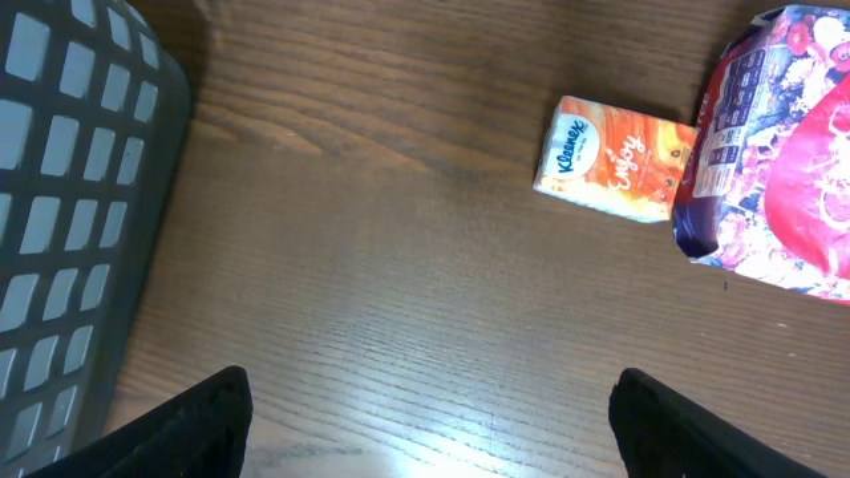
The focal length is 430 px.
**How far should the jaws open to grab the Kleenex pack?
Options: 0.074 m | 0.133 m**
0.074 m

